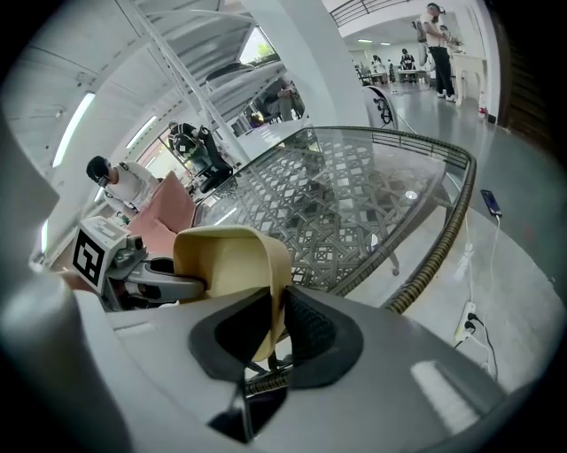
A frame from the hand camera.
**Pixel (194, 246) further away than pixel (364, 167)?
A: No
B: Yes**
A

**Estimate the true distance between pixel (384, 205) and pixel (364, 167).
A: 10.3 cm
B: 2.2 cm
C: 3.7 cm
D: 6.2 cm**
A

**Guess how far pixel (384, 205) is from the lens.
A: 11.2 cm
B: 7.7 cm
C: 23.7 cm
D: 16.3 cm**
D

